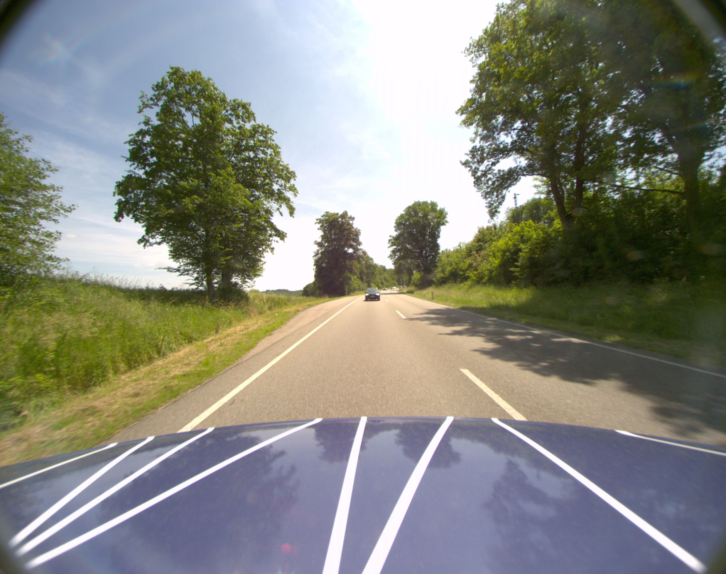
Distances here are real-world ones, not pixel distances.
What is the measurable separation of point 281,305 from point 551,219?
191 ft

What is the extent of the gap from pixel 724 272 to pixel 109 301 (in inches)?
918

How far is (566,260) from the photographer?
16.9 m

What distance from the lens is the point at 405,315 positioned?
48.1 feet

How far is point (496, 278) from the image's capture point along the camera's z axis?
86.0 ft

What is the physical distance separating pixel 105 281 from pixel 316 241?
5697cm

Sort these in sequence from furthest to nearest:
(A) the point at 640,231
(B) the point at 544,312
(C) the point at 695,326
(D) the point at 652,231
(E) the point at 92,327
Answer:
(A) the point at 640,231 > (D) the point at 652,231 > (B) the point at 544,312 > (C) the point at 695,326 > (E) the point at 92,327

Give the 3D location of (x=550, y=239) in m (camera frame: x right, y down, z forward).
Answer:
(14.78, -4.00, 20.27)

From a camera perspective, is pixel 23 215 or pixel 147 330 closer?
pixel 147 330

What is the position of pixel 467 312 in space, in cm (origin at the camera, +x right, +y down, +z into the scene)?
(595, 133, 1474)

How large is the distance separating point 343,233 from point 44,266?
161 ft

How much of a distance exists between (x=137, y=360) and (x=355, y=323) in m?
7.64

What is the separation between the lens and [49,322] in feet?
18.9

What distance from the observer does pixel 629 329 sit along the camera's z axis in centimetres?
800

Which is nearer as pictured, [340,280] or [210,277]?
[210,277]

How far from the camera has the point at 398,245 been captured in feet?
212

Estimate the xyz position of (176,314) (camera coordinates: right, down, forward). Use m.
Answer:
(-7.50, 0.99, 10.20)

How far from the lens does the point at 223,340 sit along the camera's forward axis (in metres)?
8.35

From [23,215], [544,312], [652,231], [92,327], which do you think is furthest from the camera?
[652,231]

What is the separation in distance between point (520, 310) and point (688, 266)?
6640 mm

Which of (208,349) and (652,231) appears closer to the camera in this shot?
(208,349)

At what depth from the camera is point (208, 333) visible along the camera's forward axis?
10157mm

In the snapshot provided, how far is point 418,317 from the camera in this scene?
13.3 meters
